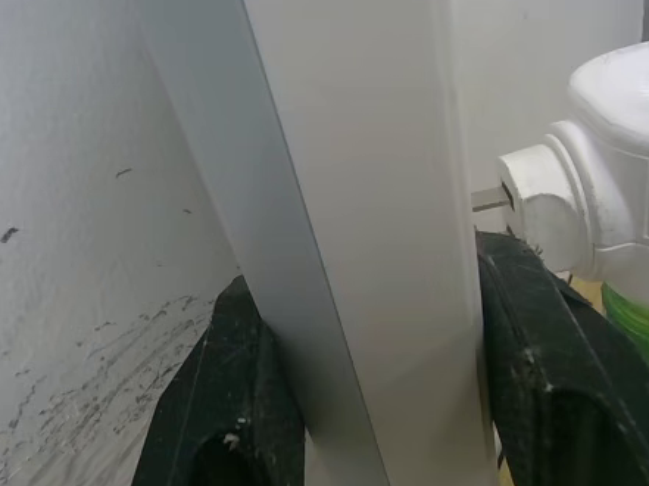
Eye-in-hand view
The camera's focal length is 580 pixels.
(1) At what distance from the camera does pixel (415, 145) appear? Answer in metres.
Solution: 0.060
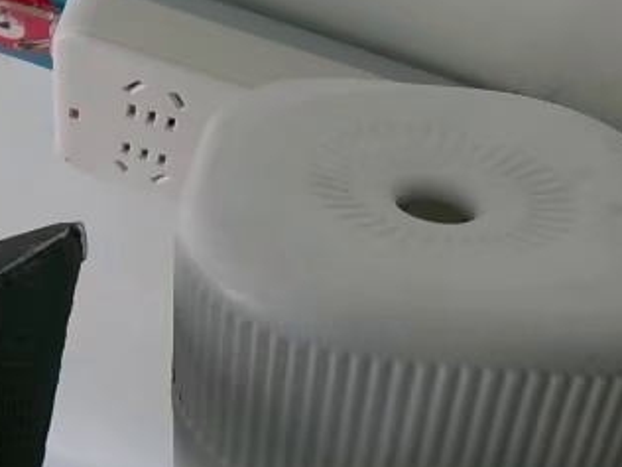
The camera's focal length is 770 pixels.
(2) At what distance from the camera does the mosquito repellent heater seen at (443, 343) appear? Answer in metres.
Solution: 0.067
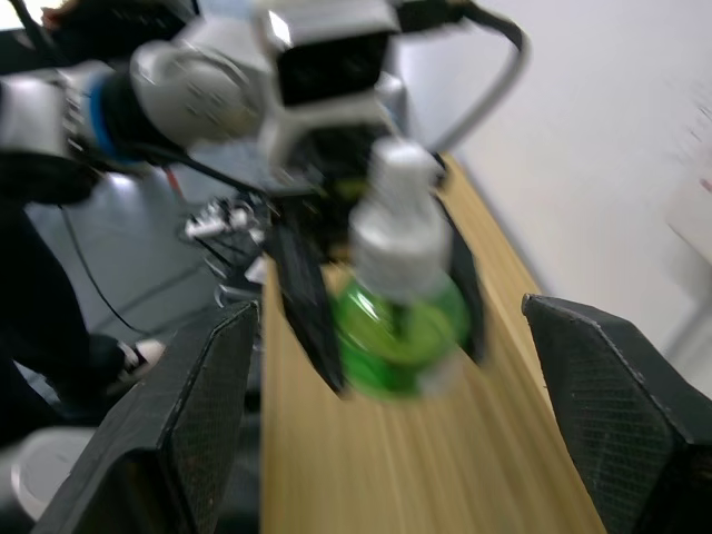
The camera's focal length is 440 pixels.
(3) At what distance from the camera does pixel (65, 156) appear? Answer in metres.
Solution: 0.277
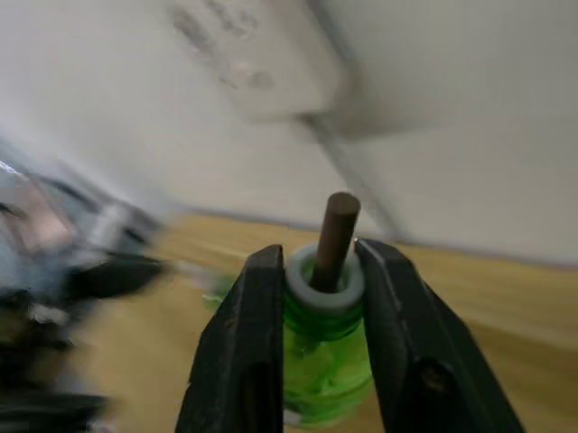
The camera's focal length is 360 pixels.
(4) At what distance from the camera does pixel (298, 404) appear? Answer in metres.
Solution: 0.098
